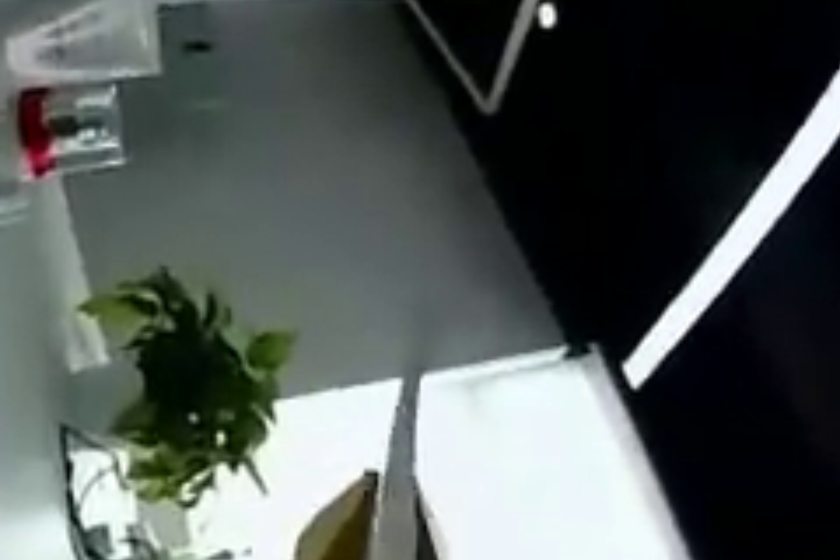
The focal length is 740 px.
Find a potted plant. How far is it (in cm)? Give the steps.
Pixel: (201, 414)
Endpoints: (180, 285), (217, 477)
Apparent span = √((217 - 180)² + (477 - 285)²) = 196 px
Real span ≈ 30.7 cm
Distance from the camera = focal length · real span / apparent span = 740 · 30.7 / 196 = 115.9 cm
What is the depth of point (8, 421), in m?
0.661
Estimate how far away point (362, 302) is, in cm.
293.0
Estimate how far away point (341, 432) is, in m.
2.639
